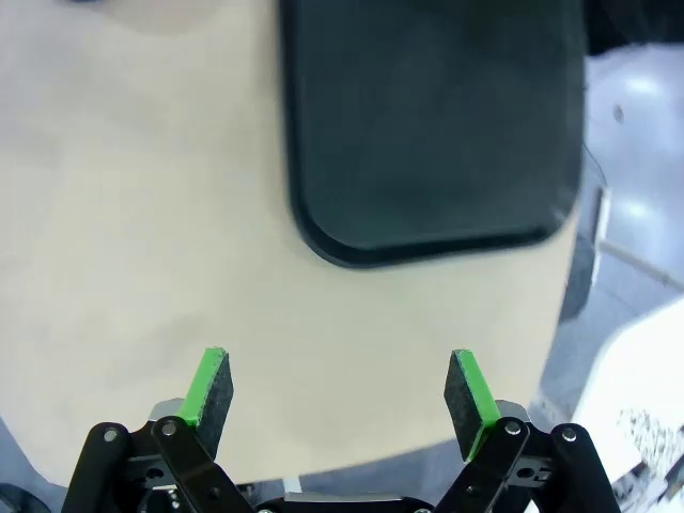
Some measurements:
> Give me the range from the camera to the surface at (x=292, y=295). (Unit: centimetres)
Approx. 28.6 centimetres.
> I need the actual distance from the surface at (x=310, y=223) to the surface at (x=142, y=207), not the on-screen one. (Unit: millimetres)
Approx. 115 millimetres.
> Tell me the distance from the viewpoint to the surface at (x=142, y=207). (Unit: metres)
Approx. 0.231 metres.
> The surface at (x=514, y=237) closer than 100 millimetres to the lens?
No.
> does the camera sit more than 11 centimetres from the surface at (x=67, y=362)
Yes.
